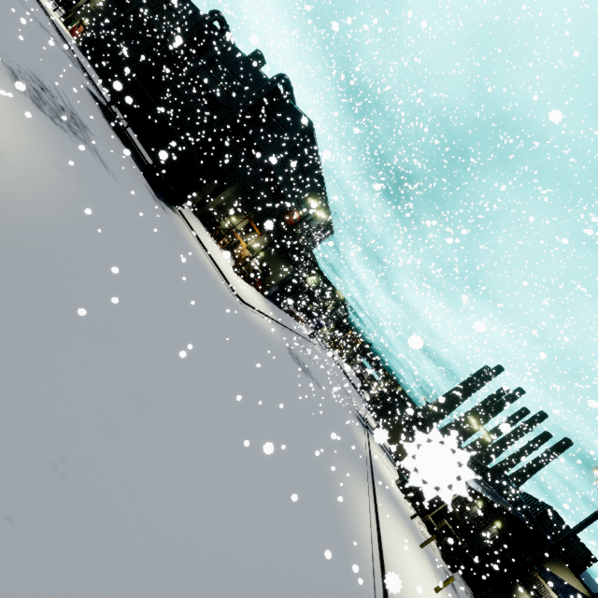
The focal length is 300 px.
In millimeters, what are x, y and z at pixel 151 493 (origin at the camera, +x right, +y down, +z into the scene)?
(-2492, 3299, 5062)

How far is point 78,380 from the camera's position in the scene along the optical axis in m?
5.29

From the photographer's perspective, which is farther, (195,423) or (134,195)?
(134,195)

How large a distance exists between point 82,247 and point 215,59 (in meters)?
37.5

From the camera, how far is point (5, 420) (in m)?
3.89

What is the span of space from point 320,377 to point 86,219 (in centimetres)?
2852

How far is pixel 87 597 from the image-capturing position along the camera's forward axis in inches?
135

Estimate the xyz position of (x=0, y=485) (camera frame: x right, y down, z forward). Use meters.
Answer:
(-3.42, 2.14, 3.43)

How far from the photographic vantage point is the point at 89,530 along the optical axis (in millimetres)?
3898

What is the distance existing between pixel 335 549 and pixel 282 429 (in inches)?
171

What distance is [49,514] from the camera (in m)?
3.64

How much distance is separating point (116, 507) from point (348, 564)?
28.6 ft

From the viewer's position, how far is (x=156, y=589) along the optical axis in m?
4.14

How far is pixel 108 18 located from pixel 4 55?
133ft

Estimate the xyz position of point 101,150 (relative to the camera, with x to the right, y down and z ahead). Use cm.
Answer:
(-1102, -826, 1667)

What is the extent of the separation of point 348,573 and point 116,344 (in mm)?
9723

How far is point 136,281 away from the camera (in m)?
9.84

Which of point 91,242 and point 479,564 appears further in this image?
point 479,564

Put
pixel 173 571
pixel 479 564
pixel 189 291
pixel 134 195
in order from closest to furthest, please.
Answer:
pixel 173 571 < pixel 189 291 < pixel 134 195 < pixel 479 564

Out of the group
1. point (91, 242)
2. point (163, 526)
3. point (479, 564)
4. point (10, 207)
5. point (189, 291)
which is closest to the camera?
point (163, 526)

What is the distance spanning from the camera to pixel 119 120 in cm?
2870

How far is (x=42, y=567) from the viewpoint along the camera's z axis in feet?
10.7

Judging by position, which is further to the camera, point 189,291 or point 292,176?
point 292,176
